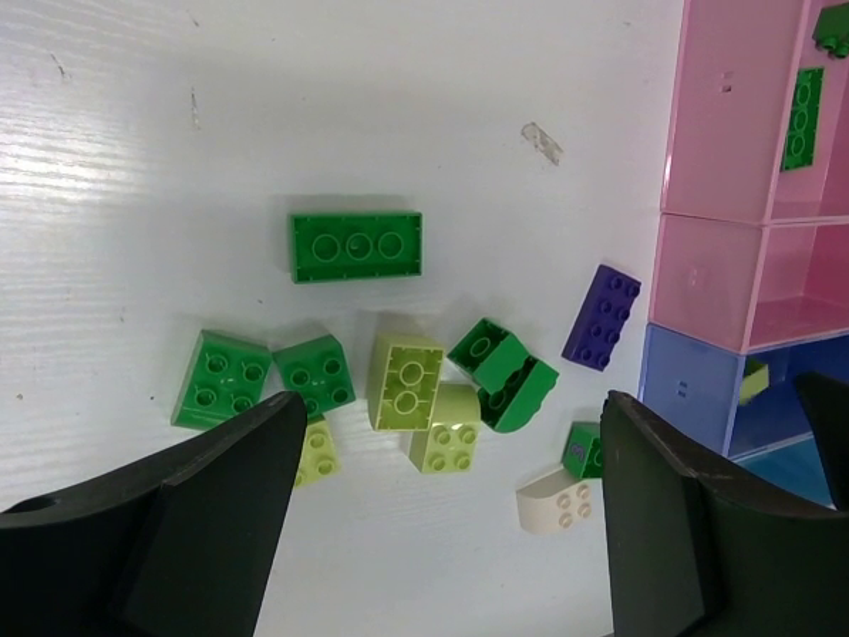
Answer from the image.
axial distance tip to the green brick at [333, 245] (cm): 12.1
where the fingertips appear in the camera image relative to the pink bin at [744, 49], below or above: below
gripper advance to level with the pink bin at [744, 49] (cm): 22.9
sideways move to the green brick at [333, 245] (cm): left 5.2
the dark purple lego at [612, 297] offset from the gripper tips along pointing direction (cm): 16.6
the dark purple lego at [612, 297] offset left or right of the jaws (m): right 0.104
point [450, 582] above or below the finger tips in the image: below
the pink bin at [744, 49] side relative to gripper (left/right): right
